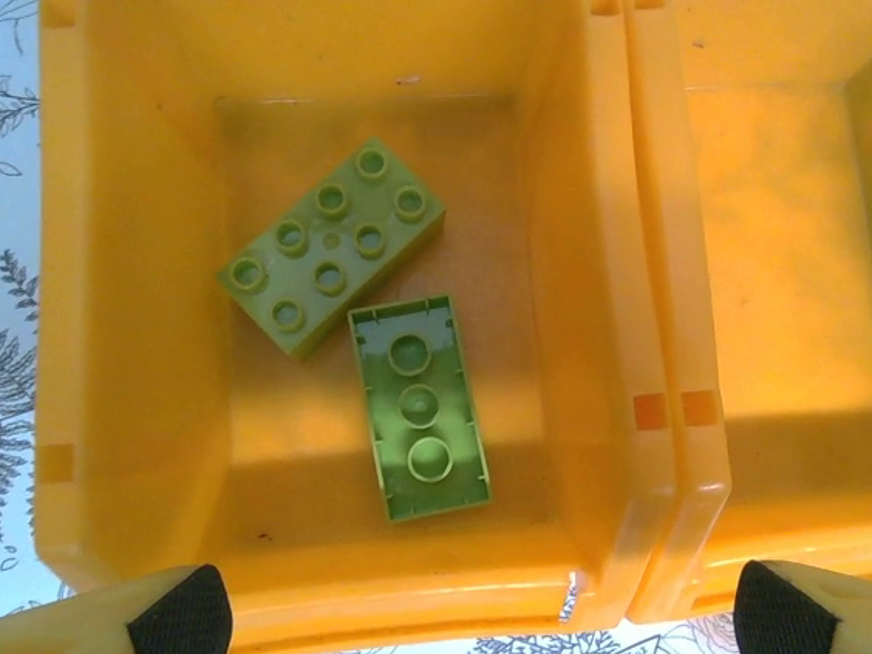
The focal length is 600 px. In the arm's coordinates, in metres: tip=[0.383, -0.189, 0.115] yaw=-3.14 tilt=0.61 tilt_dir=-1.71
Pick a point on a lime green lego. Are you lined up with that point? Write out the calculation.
Lime green lego: pixel (334, 246)
Spot straight below the gripper: (455, 540)
Gap right in the image ≈ -0.034 m
Gap up in the image ≈ 0.082 m
Image right, in the arm's axes = (cos(yaw), sin(yaw)) = (cos(-3.14), sin(-3.14)) = (-1.000, -0.002)
Image up, in the arm's axes = (-sin(yaw), cos(yaw)) = (0.002, -1.000)
Move = gap right * image right + gap up * image up = -0.034 * (-1.000, -0.002) + 0.082 * (0.002, -1.000) = (0.034, -0.082) m
New position = tip + move = (0.383, -0.189) + (0.034, -0.082) = (0.417, -0.271) m
Distance to move = sqrt(0.034^2 + (-0.082)^2) = 0.089 m
Lined up (within 0.02 m)? 0.089 >= 0.02, so no
